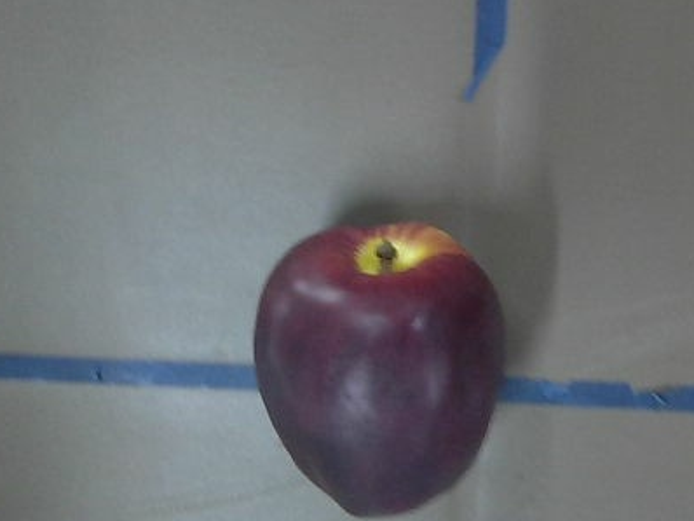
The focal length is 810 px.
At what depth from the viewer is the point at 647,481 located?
0.258 metres

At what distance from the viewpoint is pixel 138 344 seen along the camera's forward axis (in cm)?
27.7

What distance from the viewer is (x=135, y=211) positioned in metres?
0.268

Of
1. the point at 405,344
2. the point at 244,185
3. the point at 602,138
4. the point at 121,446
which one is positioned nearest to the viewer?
the point at 405,344

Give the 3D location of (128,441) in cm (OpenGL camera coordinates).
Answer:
(-7.5, -6.2, -28.6)

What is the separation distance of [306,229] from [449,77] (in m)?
0.065

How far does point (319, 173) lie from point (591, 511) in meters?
0.143

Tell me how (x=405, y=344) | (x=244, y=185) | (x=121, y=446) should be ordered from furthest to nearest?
(x=121, y=446) > (x=244, y=185) > (x=405, y=344)

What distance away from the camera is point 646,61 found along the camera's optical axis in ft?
0.758

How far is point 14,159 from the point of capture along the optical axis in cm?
27.1

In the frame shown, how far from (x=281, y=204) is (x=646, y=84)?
0.117 meters

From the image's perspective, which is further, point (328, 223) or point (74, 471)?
point (74, 471)

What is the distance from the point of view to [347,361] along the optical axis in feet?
0.719

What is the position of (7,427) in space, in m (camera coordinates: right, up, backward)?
(-0.117, -0.058, -0.293)

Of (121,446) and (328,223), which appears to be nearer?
(328,223)

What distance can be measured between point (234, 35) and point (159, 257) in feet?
0.244

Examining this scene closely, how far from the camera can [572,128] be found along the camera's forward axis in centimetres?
23.9

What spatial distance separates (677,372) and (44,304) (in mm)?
208

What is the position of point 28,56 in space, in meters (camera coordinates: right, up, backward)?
(-0.098, 0.063, -0.263)

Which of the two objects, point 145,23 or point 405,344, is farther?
point 145,23

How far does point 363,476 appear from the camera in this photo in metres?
0.227

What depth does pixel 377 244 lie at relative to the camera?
0.240 metres
